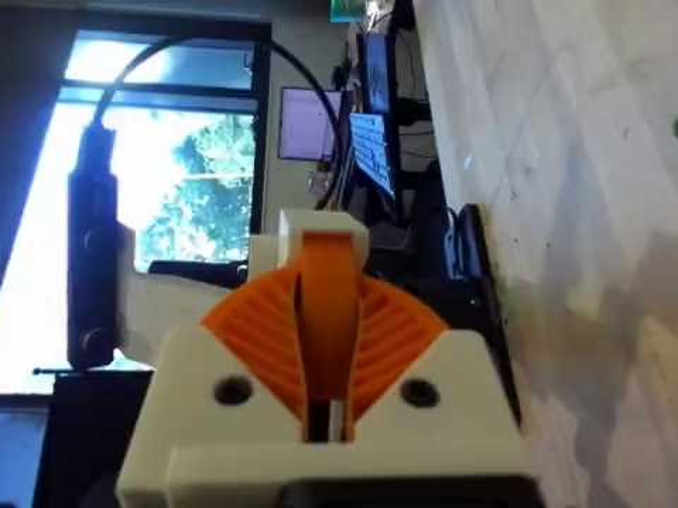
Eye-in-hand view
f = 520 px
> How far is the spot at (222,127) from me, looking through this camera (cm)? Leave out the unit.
315.5
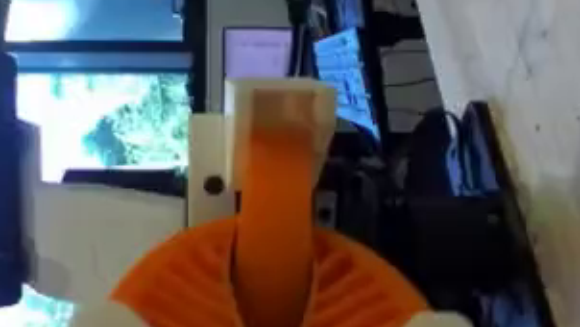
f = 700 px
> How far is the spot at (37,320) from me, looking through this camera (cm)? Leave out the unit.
236.6
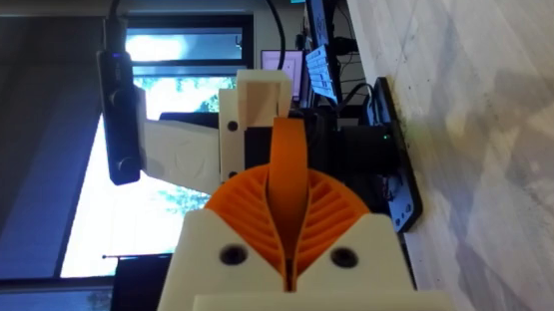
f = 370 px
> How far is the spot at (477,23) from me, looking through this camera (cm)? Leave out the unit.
28.2
